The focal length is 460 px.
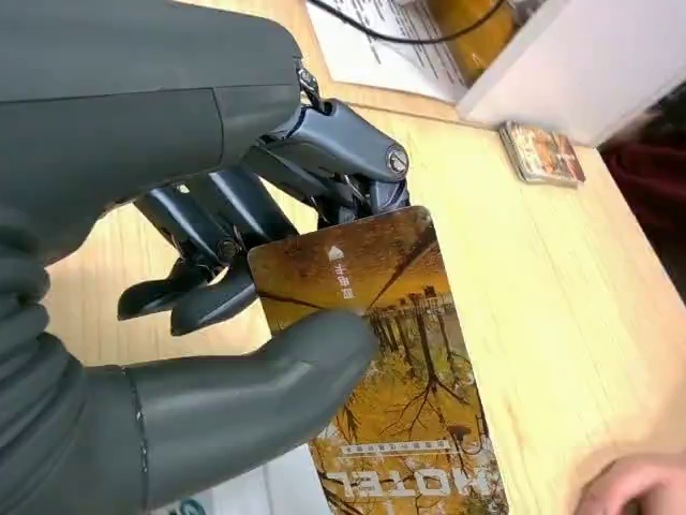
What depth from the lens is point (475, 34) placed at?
41.6 centimetres

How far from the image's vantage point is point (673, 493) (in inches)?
9.31

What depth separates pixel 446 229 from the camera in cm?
29.7

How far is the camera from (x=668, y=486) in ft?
0.78

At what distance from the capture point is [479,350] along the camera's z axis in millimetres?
256

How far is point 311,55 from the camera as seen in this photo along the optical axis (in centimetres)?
31.6

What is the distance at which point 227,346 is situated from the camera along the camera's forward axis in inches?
8.09

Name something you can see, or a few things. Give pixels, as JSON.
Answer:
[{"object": "card", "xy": [388, 354]}]
